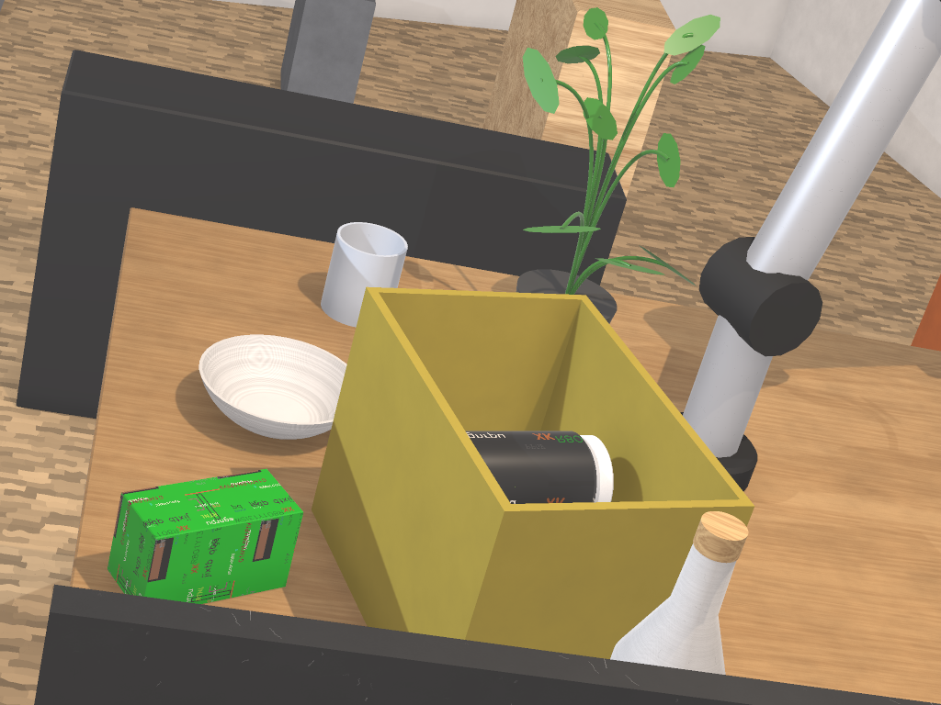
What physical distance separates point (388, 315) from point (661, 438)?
0.232 metres

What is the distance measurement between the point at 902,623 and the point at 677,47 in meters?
0.566

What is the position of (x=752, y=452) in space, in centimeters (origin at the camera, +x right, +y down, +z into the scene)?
(27.2, 9.6, 174.0)

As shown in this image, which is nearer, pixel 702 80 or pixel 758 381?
pixel 758 381

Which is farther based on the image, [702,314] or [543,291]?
[702,314]

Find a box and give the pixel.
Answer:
[205,538]

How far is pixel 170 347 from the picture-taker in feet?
5.620

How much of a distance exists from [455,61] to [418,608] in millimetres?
3652

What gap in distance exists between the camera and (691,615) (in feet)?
3.654

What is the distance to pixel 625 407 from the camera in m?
1.441

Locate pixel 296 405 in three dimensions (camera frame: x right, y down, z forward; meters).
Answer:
(-0.162, 0.049, 1.670)

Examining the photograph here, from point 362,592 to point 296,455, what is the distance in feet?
0.699

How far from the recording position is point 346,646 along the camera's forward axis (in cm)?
82.4

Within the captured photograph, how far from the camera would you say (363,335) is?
143.8 cm

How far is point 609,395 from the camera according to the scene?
146.4 cm

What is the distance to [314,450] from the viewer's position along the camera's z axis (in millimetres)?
1620

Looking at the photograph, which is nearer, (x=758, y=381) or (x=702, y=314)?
(x=758, y=381)

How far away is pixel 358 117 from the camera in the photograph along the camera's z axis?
284.1 cm
